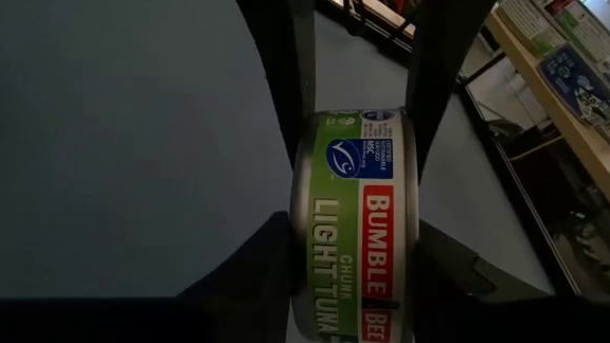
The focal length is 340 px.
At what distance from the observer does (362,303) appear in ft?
0.30

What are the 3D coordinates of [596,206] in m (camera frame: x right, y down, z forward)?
(1.805, 0.219, 2.107)

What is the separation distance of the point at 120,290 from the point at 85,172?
2.65 inches

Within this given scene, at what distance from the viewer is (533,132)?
2.23 m

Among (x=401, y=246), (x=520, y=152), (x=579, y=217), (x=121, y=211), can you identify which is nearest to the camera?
(x=401, y=246)

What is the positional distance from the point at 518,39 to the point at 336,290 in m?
0.43

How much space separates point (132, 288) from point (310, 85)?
0.440 feet

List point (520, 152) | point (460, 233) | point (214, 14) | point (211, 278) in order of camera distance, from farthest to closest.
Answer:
1. point (520, 152)
2. point (460, 233)
3. point (214, 14)
4. point (211, 278)

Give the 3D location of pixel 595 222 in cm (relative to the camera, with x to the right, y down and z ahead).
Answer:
(196.5, 34.7, 230.4)

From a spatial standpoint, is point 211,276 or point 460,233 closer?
point 211,276

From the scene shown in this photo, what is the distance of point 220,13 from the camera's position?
336 mm

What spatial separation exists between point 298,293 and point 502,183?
534 millimetres

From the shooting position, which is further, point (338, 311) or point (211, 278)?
point (338, 311)

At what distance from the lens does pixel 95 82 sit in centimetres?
21.7

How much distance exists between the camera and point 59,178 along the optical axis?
0.580 ft

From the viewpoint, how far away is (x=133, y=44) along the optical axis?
0.25m

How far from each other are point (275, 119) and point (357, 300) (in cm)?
22.8

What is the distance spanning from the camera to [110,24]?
24.9 centimetres

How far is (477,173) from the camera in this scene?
0.50 m

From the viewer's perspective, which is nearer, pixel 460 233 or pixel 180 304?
pixel 180 304

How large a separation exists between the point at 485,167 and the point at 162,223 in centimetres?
49.2

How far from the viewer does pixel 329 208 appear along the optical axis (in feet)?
0.30

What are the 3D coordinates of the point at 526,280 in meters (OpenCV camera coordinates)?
(0.269, 0.132, 0.415)
